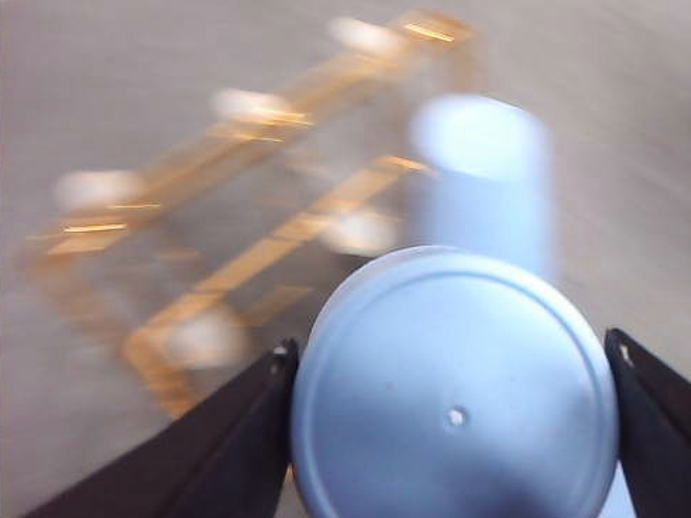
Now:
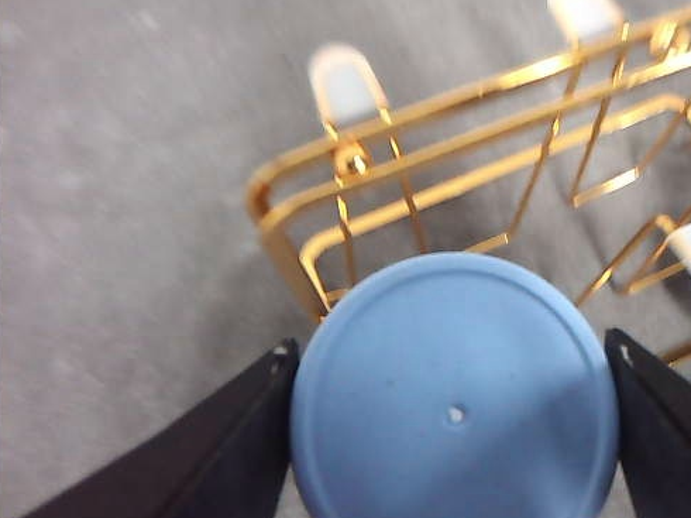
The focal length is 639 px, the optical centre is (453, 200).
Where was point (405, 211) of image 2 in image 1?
[205, 290]
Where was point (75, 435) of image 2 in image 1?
out of view
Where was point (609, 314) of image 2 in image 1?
hidden
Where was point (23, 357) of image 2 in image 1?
out of view
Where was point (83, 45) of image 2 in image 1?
out of view
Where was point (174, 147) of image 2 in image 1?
[3, 293]
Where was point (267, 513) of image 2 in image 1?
on the gripper
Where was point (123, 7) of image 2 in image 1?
out of view
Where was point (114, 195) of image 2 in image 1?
out of view
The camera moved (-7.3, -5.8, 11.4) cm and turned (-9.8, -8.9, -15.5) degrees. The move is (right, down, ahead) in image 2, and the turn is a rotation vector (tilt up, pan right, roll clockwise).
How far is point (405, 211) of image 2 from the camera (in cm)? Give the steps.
Same point in image 1: (205, 290)
Lens distortion: small
Without the rotation = (205, 290) rotated by (9.8, 8.9, 15.5) degrees = (313, 126)
Parallax in x = 313 - 405 = -92 px
Pixels from centre = 313 - 453 = -140 px
Depth = (focal length · move right - pixels from centre · move ahead) / parallax = (639 · (-7.3) - (-140) · 11.4) / (-92) = (-4664.7 - (-1596)) / (-92) = -3068.7 / (-92) = 33.4 cm
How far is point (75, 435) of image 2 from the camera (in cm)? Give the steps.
Same point in image 1: out of view, so can't triangulate
Depth by eye ≈ 29.0 cm
